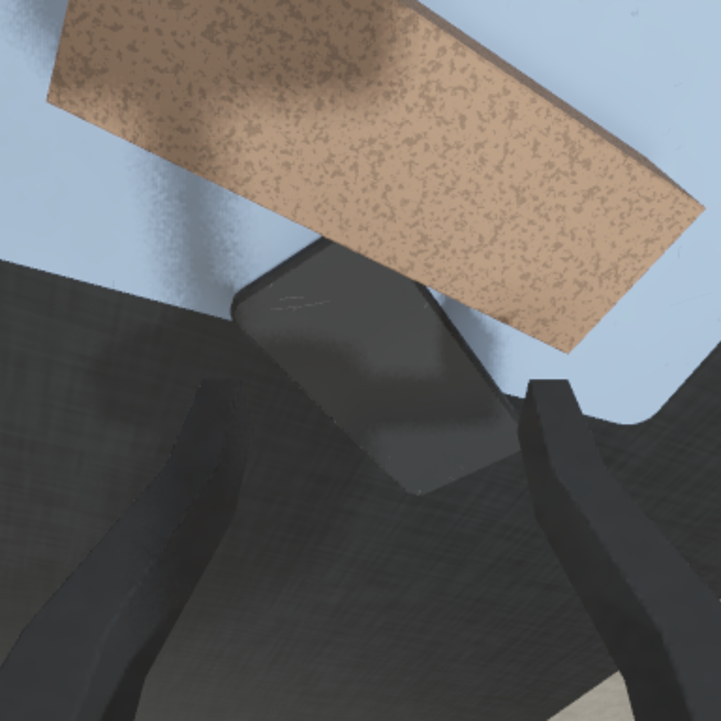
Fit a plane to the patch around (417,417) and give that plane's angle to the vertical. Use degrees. 90
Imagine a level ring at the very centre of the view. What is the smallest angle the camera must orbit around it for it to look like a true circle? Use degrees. 38
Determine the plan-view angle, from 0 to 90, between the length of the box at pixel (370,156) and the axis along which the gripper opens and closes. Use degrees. 30
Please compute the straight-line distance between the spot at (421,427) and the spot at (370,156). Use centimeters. 14
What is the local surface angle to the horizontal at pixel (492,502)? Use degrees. 0
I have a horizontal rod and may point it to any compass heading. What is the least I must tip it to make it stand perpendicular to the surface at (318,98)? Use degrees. 90
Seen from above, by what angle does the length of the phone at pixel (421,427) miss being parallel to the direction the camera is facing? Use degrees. 32
